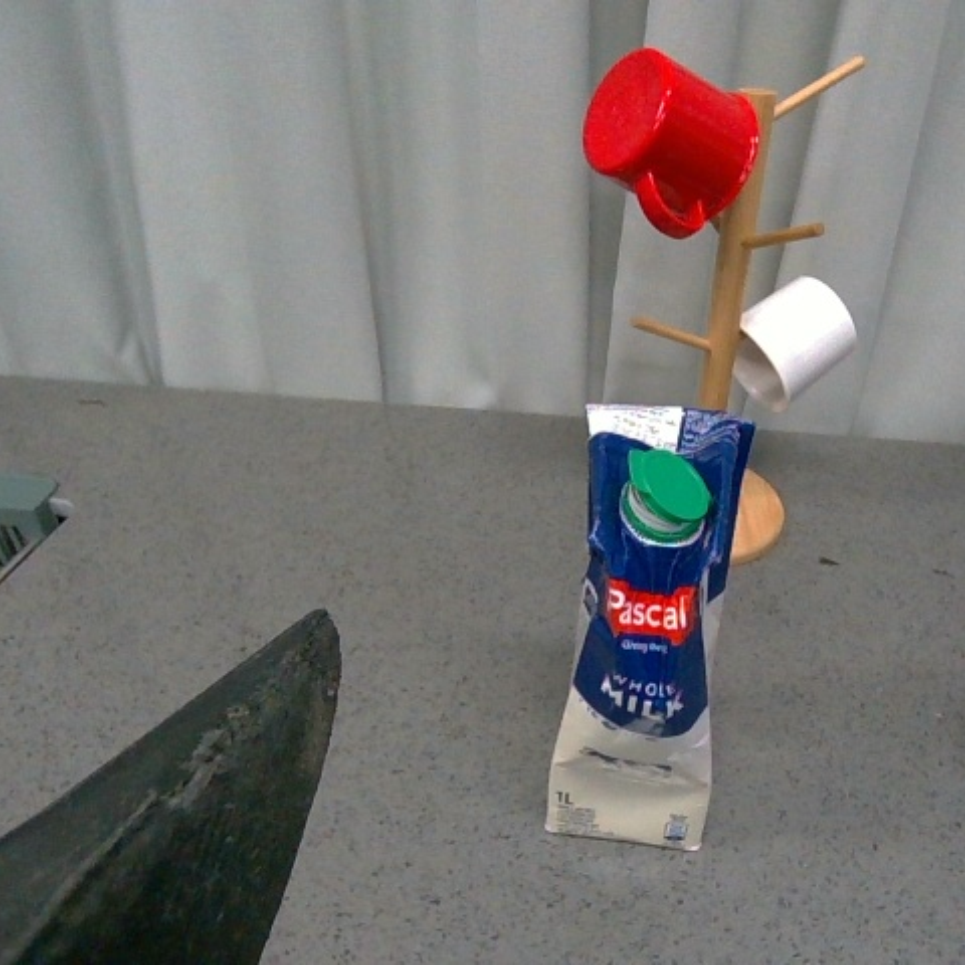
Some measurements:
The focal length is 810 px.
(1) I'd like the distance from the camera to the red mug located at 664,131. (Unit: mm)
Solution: I'd estimate 395 mm.
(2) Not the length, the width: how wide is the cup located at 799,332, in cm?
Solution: 6.1 cm or so.
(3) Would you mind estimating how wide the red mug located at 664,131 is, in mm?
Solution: Something like 91 mm.
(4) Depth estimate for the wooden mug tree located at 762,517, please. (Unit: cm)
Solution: Roughly 58.5 cm from the viewpoint.
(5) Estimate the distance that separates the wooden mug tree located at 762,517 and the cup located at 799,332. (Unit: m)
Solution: Best guess: 0.140 m.
